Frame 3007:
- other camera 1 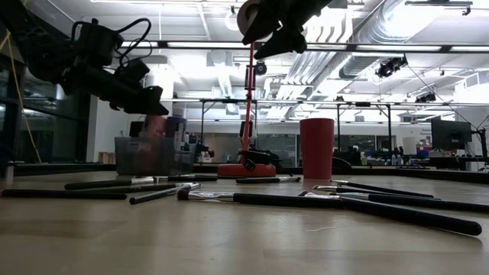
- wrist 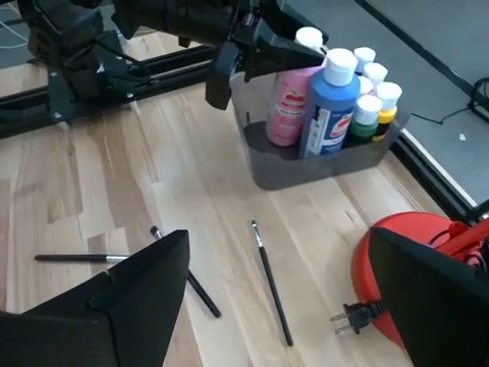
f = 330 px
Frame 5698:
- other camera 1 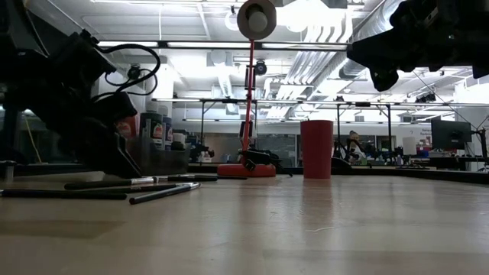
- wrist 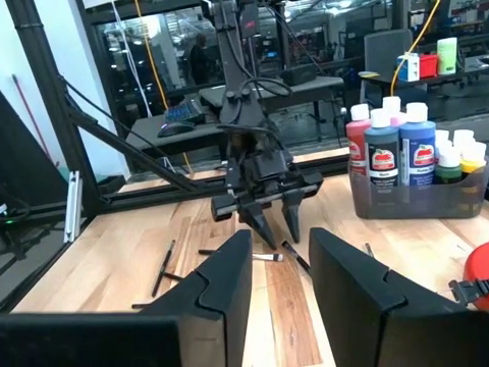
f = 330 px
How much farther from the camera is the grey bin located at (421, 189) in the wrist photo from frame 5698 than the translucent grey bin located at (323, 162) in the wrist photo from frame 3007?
0.079 metres
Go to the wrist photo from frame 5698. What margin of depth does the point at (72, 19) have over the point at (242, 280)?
about 3.050 metres
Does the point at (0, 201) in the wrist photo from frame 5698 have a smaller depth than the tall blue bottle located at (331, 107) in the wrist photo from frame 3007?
no
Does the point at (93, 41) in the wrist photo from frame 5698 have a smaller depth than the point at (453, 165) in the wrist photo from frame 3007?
no
